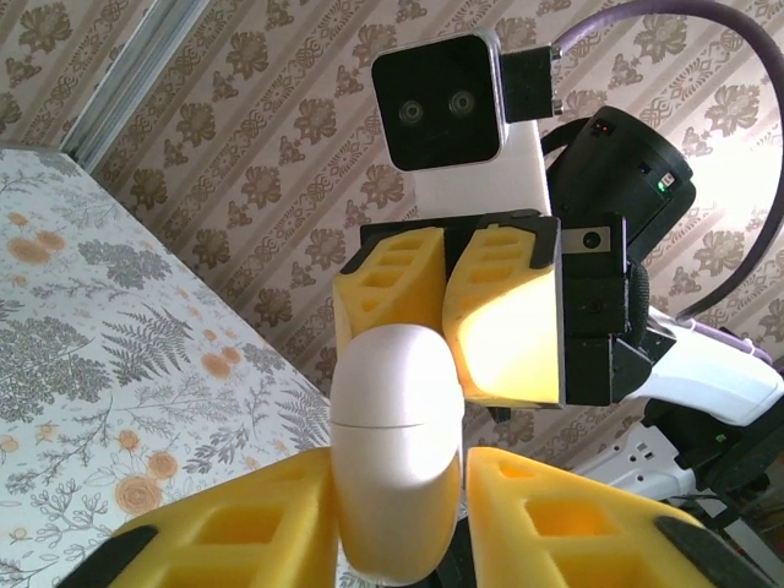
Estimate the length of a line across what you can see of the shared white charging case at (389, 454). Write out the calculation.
Actual span ≈ 2.3 cm
Edges: (331, 454), (461, 454)
Span in pixels = 461 - 331 = 130 px
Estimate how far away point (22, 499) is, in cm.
34.2
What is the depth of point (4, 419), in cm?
37.2
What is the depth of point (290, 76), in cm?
71.1
